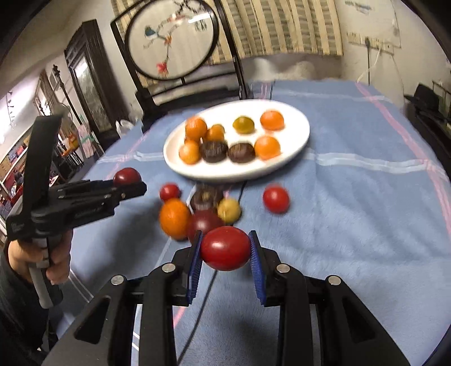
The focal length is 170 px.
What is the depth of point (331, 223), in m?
0.159
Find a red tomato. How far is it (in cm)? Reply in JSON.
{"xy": [225, 248], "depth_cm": 9.9}
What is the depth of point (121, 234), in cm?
22.8
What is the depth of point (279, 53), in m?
0.703
